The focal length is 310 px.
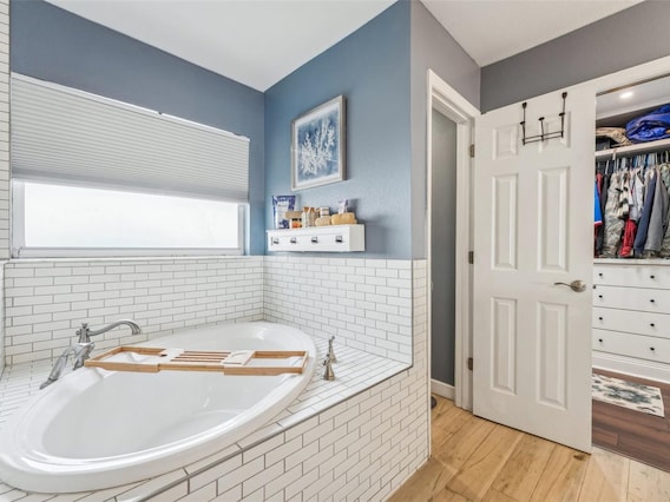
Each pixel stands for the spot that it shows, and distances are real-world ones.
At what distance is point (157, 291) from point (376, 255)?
1.46m

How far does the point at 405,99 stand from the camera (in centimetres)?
167

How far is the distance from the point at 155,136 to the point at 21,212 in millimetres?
862

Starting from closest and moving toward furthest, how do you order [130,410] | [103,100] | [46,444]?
[46,444] < [130,410] < [103,100]

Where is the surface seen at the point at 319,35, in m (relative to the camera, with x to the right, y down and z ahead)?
(-0.10, -1.36, 1.94)

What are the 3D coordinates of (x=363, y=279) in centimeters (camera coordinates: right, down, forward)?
(17, 18, 187)

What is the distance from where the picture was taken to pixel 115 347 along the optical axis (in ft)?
6.03

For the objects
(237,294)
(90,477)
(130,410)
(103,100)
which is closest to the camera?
(90,477)

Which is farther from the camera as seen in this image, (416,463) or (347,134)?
(347,134)

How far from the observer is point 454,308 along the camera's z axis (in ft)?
7.65

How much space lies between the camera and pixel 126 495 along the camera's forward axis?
2.48 ft

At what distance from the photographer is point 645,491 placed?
1.47m

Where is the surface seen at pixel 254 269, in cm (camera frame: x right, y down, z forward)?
(-68, 15, 254)

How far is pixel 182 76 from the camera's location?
7.10ft

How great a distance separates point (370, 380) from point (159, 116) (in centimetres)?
216

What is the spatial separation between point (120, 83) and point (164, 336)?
1.64 metres

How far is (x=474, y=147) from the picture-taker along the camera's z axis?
84.4 inches

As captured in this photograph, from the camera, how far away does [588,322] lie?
1.73 meters

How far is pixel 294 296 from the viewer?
233cm

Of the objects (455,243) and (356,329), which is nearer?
(356,329)

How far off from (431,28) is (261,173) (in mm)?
1599

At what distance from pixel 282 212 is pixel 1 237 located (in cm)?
151

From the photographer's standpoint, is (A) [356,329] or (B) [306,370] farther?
(A) [356,329]
